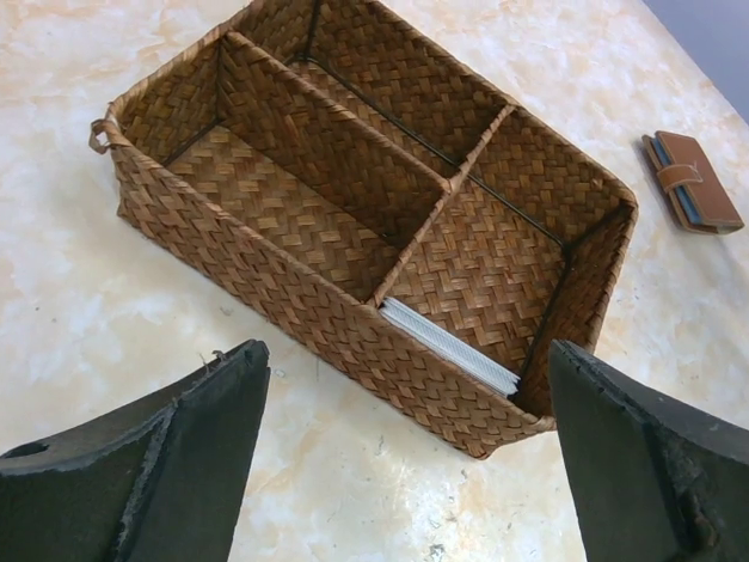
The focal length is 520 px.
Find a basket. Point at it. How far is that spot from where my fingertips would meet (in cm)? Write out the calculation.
Where the fingertips would meet: at (406, 354), depth ~ 14.9 cm
Basket: at (251, 256), depth ~ 24.7 cm
Forward = object depth - fingertip depth = 24.7 - 14.9 = 9.8 cm
Right of the fingertips ~ -7.4 cm
Down from the fingertips ~ -3.4 cm
Straight-line distance = sqrt(forward**2 + right**2 + down**2) = sqrt(9.8**2 + (-7.4)**2 + (-3.4)**2) = 12.7 cm
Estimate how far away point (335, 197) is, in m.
0.340
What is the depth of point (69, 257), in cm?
27.2
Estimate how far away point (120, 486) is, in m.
0.073
